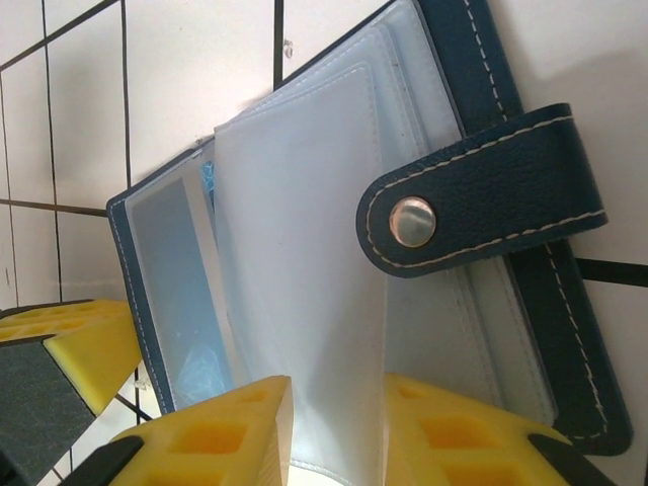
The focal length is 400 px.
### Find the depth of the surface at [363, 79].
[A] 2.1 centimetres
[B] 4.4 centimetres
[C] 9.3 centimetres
C

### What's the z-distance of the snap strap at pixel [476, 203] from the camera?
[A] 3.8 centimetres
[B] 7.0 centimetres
B

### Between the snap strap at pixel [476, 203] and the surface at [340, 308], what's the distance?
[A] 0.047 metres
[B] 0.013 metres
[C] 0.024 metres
A

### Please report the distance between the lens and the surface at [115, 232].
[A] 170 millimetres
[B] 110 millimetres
A

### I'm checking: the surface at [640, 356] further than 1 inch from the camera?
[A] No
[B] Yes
B

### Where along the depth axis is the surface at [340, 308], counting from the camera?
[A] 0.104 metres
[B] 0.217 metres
A

